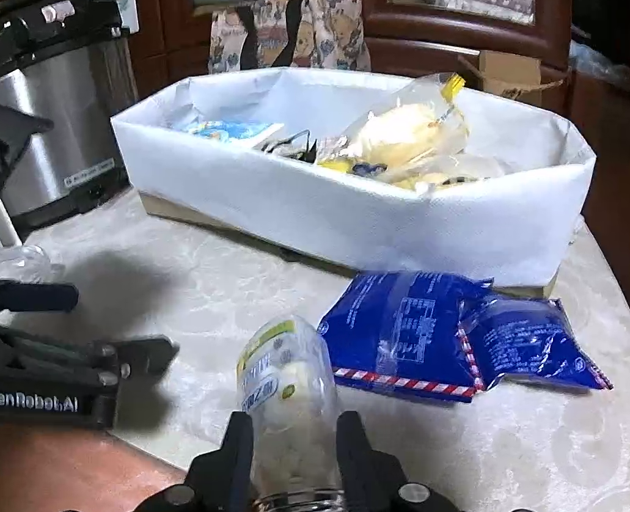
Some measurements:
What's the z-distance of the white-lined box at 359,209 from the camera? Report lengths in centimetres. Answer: 16.8 cm
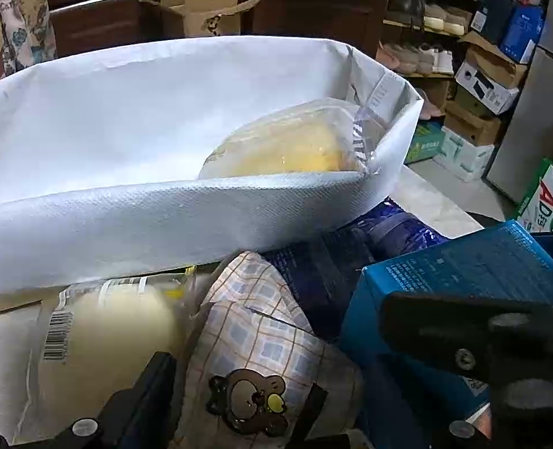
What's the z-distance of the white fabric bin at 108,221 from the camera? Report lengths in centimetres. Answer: 12.8 cm
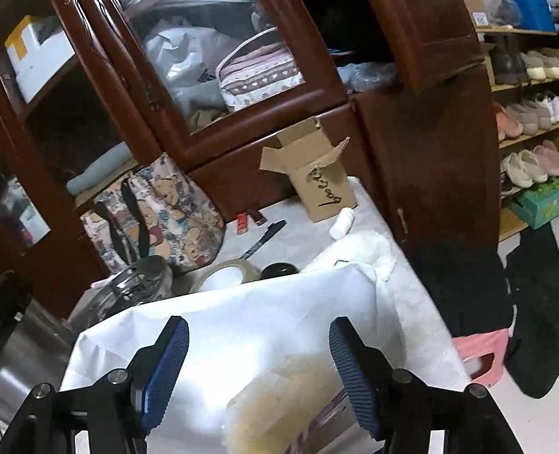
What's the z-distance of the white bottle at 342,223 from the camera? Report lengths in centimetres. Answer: 41.2 cm
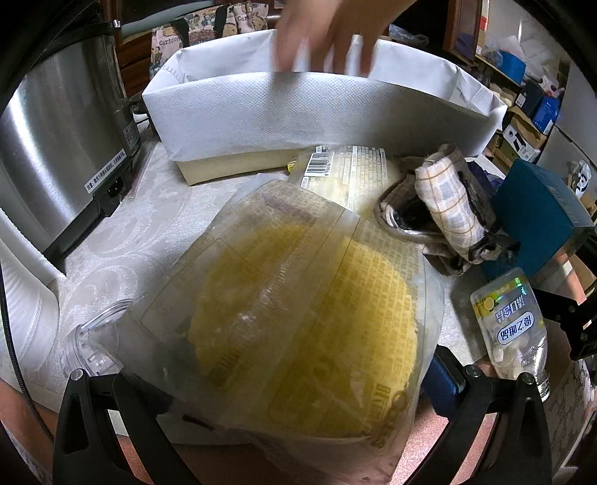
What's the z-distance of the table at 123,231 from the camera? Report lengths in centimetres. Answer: 15.2 cm
